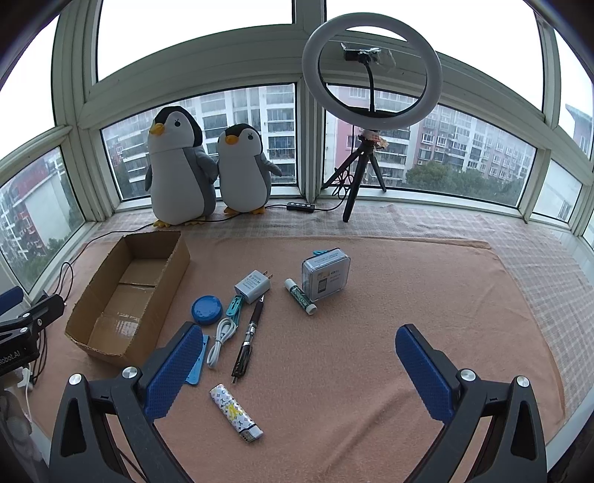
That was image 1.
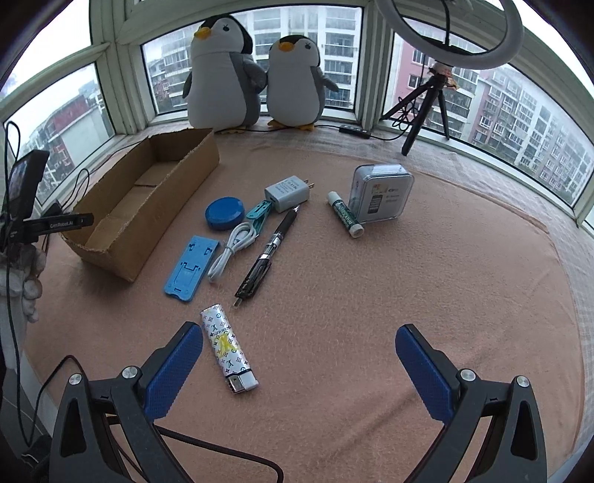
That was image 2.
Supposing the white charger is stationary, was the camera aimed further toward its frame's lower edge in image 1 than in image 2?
no
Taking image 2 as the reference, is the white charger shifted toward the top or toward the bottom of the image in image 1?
toward the bottom
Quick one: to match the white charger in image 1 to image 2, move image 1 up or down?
up
